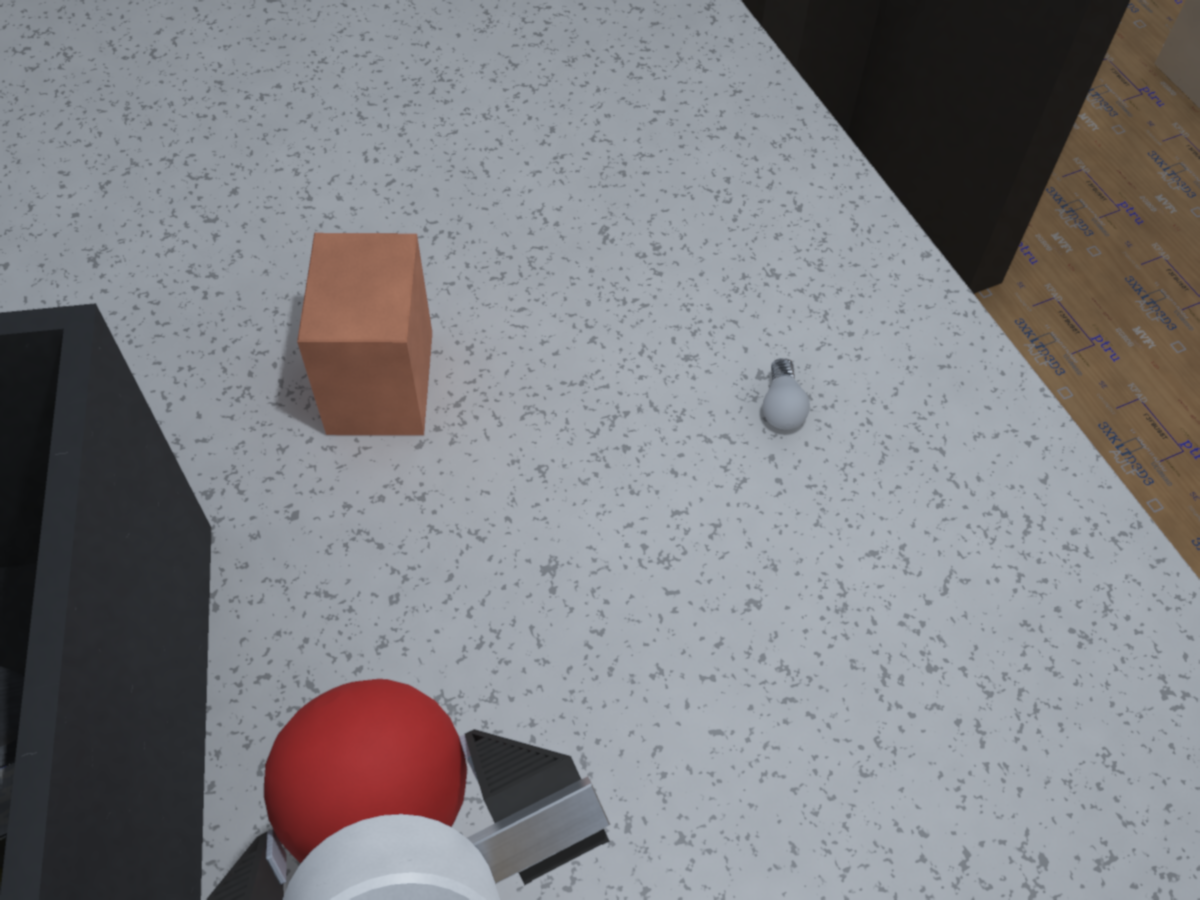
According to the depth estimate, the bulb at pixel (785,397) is 611 millimetres from the camera.
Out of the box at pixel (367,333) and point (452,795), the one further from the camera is the box at pixel (367,333).
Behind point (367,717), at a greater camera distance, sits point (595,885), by 112 millimetres.
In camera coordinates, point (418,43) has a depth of 781 millimetres.
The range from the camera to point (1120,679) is 559 millimetres.
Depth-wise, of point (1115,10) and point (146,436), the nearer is point (146,436).
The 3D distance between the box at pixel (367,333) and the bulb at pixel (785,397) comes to 206 millimetres.
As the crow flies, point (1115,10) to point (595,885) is 1078 millimetres.
